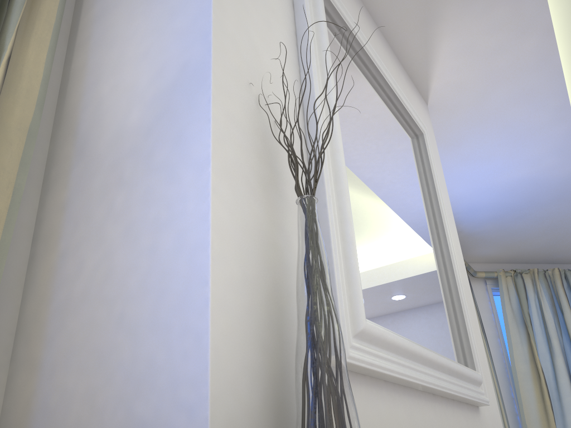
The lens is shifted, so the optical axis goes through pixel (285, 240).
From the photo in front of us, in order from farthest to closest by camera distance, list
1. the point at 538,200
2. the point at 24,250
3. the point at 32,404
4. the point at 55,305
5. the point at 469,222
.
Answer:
the point at 469,222 → the point at 538,200 → the point at 24,250 → the point at 55,305 → the point at 32,404

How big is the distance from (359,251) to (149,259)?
1.41 ft

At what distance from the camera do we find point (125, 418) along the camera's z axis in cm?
55

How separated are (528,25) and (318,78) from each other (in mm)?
1175

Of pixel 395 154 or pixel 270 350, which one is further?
pixel 395 154

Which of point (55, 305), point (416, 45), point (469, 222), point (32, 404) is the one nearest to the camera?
point (32, 404)

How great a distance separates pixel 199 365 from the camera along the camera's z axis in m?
0.51

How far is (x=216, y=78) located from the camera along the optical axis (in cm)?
68

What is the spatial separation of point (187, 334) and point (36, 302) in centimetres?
33

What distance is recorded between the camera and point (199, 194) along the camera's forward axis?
603mm

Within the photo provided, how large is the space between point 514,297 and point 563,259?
0.57 meters

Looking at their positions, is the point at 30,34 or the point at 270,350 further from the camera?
the point at 30,34

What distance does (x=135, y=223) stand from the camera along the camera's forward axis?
2.16 feet

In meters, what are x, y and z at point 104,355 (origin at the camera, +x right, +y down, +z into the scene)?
(-0.22, 0.14, 0.60)

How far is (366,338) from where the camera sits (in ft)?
2.55

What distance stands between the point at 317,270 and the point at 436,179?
108 cm

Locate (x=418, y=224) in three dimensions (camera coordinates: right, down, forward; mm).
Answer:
(358, -42, 1328)

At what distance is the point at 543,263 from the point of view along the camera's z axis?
149 inches

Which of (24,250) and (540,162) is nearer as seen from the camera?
(24,250)

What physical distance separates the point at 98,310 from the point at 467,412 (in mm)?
981

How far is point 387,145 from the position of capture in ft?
4.26

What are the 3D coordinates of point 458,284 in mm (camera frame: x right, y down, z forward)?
(494, 126, 1413)

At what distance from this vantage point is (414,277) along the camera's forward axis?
115cm
